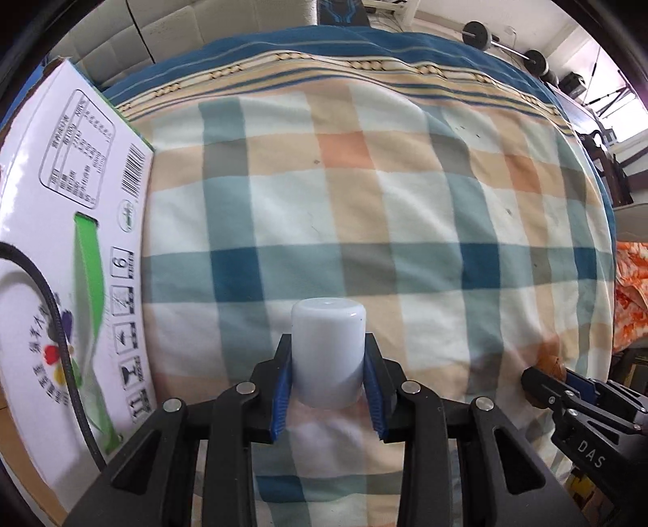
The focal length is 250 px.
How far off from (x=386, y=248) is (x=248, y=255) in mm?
76

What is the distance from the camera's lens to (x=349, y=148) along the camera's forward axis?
0.440 ft

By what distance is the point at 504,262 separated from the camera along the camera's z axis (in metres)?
0.14

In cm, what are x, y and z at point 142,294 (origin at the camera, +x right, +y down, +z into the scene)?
(-11.5, 1.2, 12.5)

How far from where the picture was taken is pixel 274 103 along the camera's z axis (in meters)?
0.13

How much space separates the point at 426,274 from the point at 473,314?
0.04m

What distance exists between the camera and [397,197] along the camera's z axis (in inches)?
5.28

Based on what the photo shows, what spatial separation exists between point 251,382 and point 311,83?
0.576ft

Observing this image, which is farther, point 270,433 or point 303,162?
point 303,162

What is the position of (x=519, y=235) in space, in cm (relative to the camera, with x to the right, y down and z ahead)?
(13.9, -2.9, 13.7)

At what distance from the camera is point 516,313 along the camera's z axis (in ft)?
0.44

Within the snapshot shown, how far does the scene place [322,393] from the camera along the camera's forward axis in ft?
0.31

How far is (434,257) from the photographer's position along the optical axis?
0.13 m

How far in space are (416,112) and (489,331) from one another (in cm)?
15.3

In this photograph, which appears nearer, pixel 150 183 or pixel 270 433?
pixel 270 433

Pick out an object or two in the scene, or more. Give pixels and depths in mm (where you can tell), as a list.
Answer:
- carton (69, 243)
- upright white bottle (327, 353): 92 mm
- checked blanket (365, 211): 134 mm

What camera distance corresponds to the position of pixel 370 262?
133 millimetres
